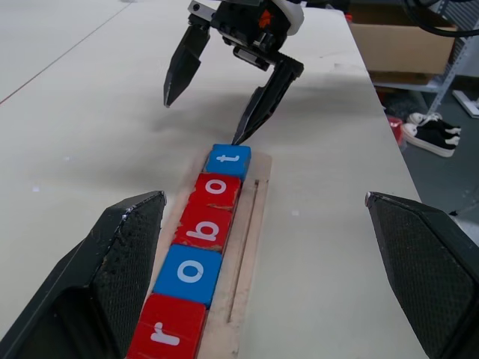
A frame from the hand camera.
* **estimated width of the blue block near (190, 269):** 2.9 centimetres
